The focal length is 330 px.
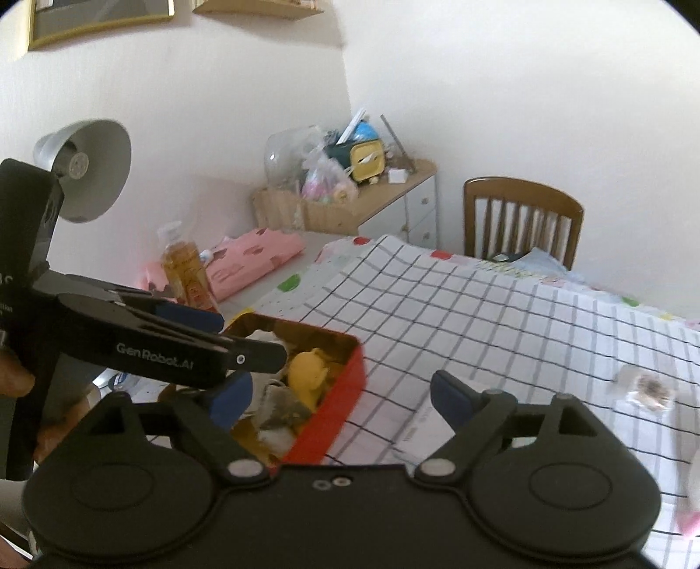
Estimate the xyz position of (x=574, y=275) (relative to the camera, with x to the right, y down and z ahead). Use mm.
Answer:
(751, -76, 867)

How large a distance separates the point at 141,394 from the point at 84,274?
14.79 inches

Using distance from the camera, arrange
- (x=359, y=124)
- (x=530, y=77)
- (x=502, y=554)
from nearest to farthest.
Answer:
(x=502, y=554), (x=530, y=77), (x=359, y=124)

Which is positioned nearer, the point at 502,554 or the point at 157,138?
the point at 502,554

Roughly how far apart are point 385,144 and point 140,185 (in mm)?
852

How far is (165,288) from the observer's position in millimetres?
617

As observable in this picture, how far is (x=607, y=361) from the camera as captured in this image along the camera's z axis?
0.328m

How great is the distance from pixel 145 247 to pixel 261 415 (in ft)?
1.949

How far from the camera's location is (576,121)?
0.750m

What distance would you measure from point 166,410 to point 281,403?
0.234 m

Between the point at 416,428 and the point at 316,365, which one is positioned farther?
the point at 316,365

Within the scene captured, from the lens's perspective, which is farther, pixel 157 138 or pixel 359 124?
pixel 359 124

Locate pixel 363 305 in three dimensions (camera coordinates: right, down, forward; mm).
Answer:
(31, 10, 520)

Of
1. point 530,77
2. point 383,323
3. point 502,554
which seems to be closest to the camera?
point 502,554

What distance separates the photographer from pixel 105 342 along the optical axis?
10.2 cm

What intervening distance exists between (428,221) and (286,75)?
73.2 centimetres

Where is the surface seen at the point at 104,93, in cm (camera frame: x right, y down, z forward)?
(-53.2, -45.7, 46.2)

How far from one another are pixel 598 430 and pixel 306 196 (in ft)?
2.740

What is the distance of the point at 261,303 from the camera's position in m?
0.568

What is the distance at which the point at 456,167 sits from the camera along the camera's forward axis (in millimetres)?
1106

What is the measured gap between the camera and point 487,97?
89.2 cm

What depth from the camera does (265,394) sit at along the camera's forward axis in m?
0.311

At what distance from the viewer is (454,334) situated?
43.4 centimetres
